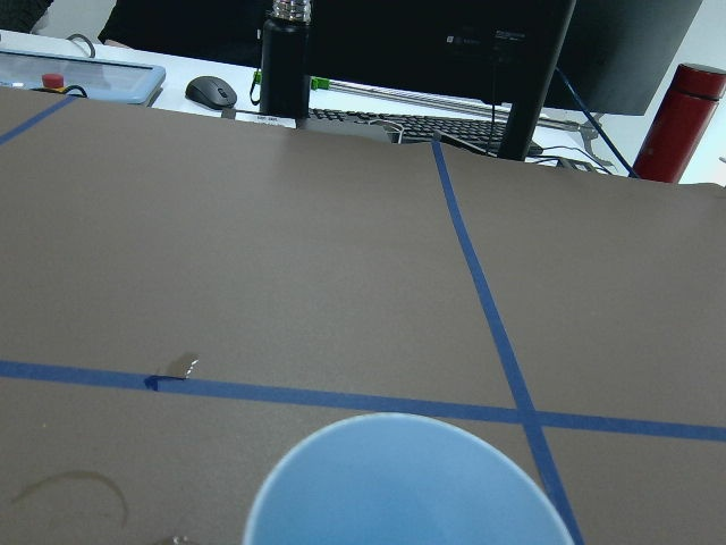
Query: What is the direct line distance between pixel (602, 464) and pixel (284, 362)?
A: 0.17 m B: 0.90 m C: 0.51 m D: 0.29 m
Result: A
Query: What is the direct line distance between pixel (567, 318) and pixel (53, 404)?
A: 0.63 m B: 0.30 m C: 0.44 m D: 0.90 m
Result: B
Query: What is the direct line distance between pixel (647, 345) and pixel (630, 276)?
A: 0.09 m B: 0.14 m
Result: A
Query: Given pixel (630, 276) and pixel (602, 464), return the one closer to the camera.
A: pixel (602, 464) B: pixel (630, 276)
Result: A
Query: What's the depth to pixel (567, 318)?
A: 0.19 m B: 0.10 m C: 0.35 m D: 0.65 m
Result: C
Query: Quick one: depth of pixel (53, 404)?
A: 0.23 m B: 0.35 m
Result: A
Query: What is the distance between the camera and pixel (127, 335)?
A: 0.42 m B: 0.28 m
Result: B
